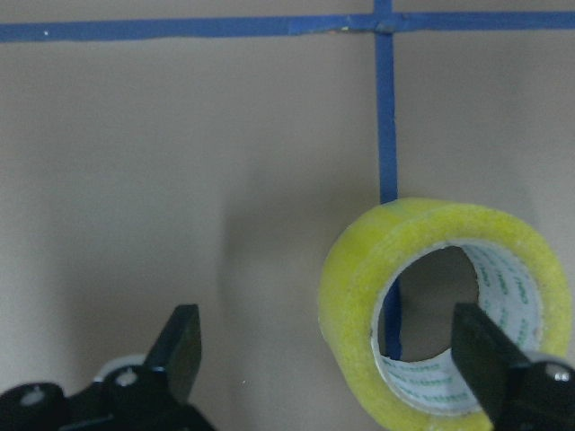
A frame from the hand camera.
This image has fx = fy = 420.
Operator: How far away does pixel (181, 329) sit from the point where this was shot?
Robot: ~124 millimeters
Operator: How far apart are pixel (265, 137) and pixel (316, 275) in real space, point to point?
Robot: ~79 millimeters
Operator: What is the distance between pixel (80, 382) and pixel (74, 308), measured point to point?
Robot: ~39 millimeters
